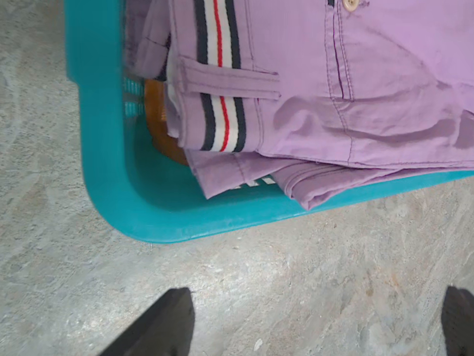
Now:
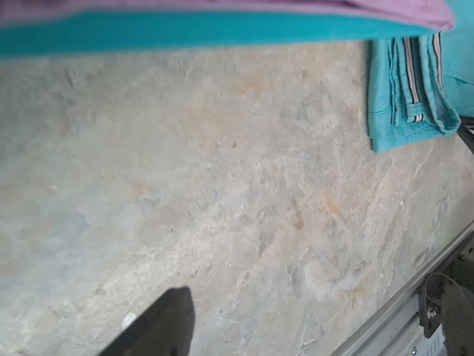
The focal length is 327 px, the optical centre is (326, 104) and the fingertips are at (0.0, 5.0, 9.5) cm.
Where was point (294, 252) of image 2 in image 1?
[364, 313]
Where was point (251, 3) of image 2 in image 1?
[392, 175]
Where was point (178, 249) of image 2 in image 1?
[292, 298]
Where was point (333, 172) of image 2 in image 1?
[399, 252]
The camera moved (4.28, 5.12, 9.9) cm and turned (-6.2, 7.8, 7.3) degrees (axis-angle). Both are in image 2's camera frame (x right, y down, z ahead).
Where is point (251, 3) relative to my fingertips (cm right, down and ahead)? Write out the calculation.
In image 1: (392, 175)
Lens distortion: small, but non-square pixels can throw off triangulation
Depth by eye ≈ 11.9 cm
Right of the camera ≈ -2.7 cm
Down from the camera ≈ -3.4 cm
From the fingertips = (right, down, depth) - fingertips = (-2.7, -3.4, 11.9) - (0.0, 5.0, 9.5) = (-2.7, -8.4, 2.4) cm
Between the fingers? no
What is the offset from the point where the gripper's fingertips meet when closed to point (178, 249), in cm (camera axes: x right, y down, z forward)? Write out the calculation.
In image 1: (292, 298)
Lens distortion: small
With the camera's turn undone = (292, 298) rotated by (6.2, -7.8, -7.3) degrees = (271, 261)
Disparity in x = 271 - 178 = 93 px
Pixels from centre = 271 - 326 = -55 px
Depth = (focal length * move right - pixels from centre * move ahead) / disparity = (327 * 4.28 - (-55) * 9.9) / 93 = (1399.56 - (-544.5)) / 93 = 1944.06 / 93 = 20.9 cm
Right of the camera ≈ -9.4 cm
Down from the camera ≈ 8.7 cm
From the fingertips = (right, down, depth) - fingertips = (-9.4, 8.7, 20.9) - (0.0, 5.0, 9.5) = (-9.4, 3.7, 11.4) cm
Between the fingers? no
